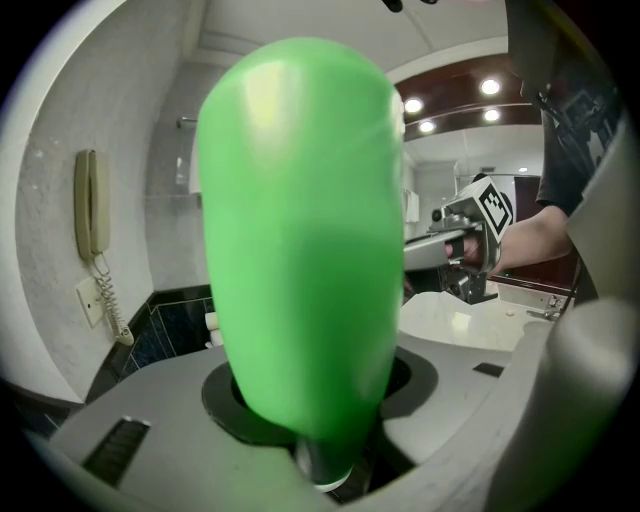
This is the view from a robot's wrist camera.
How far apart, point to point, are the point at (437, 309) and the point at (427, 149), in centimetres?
209.2 centimetres
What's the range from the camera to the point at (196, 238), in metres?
0.554 metres
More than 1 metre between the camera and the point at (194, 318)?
Nope
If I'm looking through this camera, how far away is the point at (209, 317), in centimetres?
57.0 centimetres
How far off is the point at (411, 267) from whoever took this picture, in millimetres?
145 millimetres
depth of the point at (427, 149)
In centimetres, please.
151.0 centimetres
